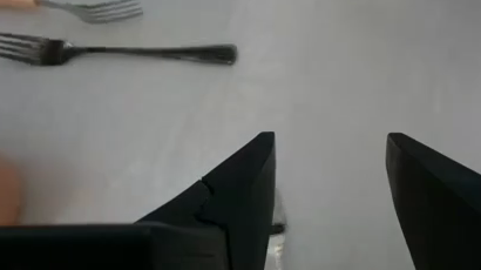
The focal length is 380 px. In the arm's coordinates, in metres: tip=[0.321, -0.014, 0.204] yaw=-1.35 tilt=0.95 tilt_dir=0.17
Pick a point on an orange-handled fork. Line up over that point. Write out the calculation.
Orange-handled fork: at (35, 1)
Going straight down, the gripper lands at: (294, 263)
Error right in the picture ~ -0.243 m
Error up in the picture ~ 0.213 m
Picture right, in the arm's axes = (cos(yaw), sin(yaw)) = (cos(-1.35), sin(-1.35)) = (0.219, -0.976)
Picture up, in the arm's axes = (-sin(yaw), cos(yaw)) = (0.976, 0.219)
Move = error right * picture right + error up * picture up = -0.243 * (0.219, -0.976) + 0.213 * (0.976, 0.219) = (0.155, 0.284) m
New position = tip + move = (0.321, -0.014) + (0.155, 0.284) = (0.476, 0.270) m
Distance to move = sqrt(0.155**2 + 0.284**2) = 0.324 m
Lined up before moving (within 0.02 m)? 0.324 >= 0.02, so no
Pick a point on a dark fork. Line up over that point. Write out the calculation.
Dark fork: at (104, 52)
Going straight down, the gripper lands at: (294, 263)
Error right in the picture ~ -0.173 m
Error up in the picture ~ 0.170 m
Picture right, in the arm's axes = (cos(yaw), sin(yaw)) = (cos(-1.35), sin(-1.35)) = (0.219, -0.976)
Picture up, in the arm's axes = (-sin(yaw), cos(yaw)) = (0.976, 0.219)
Move = error right * picture right + error up * picture up = -0.173 * (0.219, -0.976) + 0.170 * (0.976, 0.219) = (0.128, 0.206) m
New position = tip + move = (0.321, -0.014) + (0.128, 0.206) = (0.449, 0.192) m
Distance to move = sqrt(0.128**2 + 0.206**2) = 0.243 m
Lined up before moving (within 0.02 m)? 0.243 >= 0.02, so no
